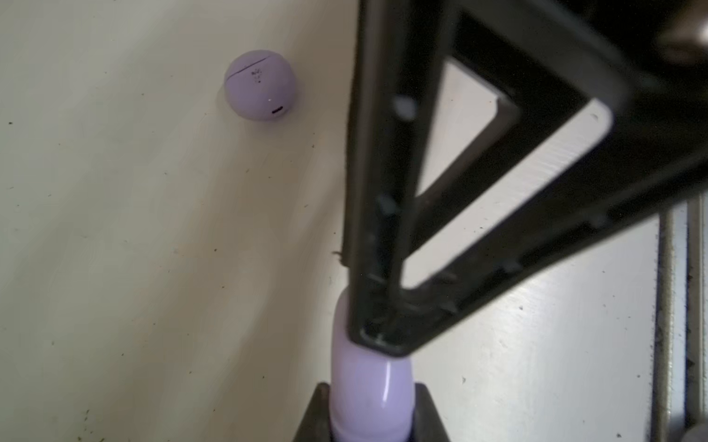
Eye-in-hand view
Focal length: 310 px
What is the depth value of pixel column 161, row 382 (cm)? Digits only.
17.7
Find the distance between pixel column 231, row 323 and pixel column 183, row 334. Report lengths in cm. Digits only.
2.7
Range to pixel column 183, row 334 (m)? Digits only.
0.185
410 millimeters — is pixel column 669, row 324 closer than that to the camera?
Yes
